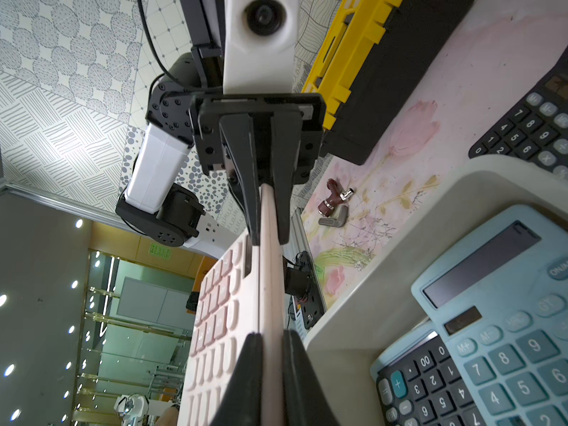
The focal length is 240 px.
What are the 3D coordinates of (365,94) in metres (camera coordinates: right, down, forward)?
(0.159, -0.218, 0.478)

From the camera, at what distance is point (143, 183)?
0.355 m

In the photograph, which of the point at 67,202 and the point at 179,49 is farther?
the point at 67,202

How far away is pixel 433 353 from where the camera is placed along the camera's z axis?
0.253 meters

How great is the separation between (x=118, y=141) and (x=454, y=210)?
83.6 cm

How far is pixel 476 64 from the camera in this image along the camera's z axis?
0.387 meters

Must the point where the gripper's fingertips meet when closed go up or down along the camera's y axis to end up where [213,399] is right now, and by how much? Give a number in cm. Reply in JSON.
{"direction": "down", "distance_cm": 5.0}

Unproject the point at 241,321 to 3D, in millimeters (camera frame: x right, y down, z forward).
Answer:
(-25, 59, 140)

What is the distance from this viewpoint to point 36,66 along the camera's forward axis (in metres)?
0.572

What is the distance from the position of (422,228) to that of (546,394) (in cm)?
11.8

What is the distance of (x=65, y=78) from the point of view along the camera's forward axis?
0.595m

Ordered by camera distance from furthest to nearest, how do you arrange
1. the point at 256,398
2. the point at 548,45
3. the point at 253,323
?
the point at 548,45, the point at 253,323, the point at 256,398

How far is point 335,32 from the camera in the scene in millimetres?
497

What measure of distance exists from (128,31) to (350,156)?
2.033 feet

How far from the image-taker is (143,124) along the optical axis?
2.225 ft

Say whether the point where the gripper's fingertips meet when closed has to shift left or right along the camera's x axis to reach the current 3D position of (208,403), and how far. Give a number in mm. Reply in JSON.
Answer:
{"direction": "left", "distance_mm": 40}

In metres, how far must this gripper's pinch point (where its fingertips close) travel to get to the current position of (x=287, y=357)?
0.019

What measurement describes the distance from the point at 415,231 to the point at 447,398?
0.143 meters

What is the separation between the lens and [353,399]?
0.290 metres

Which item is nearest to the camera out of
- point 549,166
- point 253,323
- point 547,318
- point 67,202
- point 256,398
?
point 256,398

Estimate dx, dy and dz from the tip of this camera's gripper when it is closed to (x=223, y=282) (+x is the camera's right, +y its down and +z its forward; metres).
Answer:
(-0.043, 0.002, 0.090)

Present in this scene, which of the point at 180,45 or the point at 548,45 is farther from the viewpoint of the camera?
the point at 180,45

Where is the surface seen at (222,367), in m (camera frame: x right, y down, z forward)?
(-0.036, 0.083, 0.137)

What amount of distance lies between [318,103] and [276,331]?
6.08 inches

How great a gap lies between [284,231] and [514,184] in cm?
15.3

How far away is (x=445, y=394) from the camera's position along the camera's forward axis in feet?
0.752

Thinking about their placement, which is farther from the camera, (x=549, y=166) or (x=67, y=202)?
(x=67, y=202)
